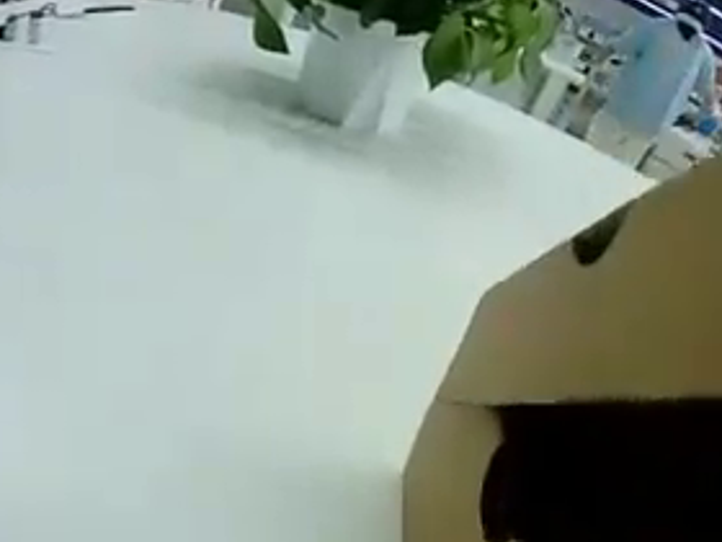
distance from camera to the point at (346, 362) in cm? Estimated at 27.2cm.
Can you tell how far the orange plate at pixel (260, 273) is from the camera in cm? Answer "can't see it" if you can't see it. can't see it
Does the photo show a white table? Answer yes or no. Yes
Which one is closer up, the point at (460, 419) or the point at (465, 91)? I'd say the point at (460, 419).
